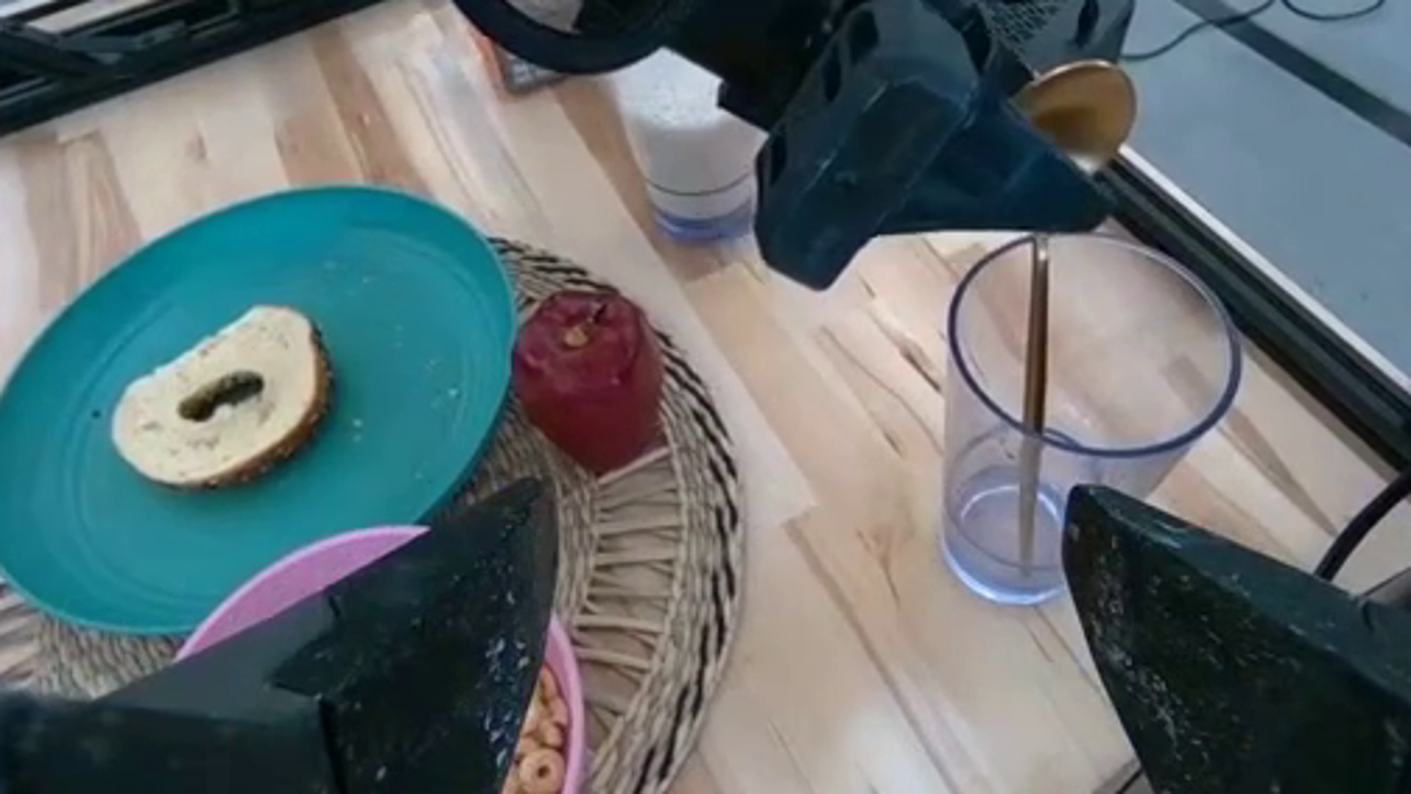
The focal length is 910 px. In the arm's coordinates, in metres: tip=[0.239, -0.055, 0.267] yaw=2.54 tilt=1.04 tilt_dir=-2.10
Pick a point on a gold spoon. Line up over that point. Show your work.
Gold spoon: pixel (1074, 110)
Going straight down, the gripper lands: below the image
Gap right in the image ~ 0.081 m
Gap up in the image ~ 0.172 m
Image right, in the arm's axes = (cos(yaw), sin(yaw)) = (cos(2.54), sin(2.54)) = (-0.824, 0.566)
Image up, in the arm's axes = (-sin(yaw), cos(yaw)) = (-0.566, -0.824)
Move = gap right * image right + gap up * image up = 0.081 * (-0.824, 0.566) + 0.172 * (-0.566, -0.824) = (-0.164, -0.096) m
New position = tip + move = (0.239, -0.055) + (-0.164, -0.096) = (0.075, -0.151) m
Distance to move = sqrt((-0.164)**2 + (-0.096)**2) = 0.190 m
Lined up before the move (within 0.02 m)? 0.190 >= 0.02, so no
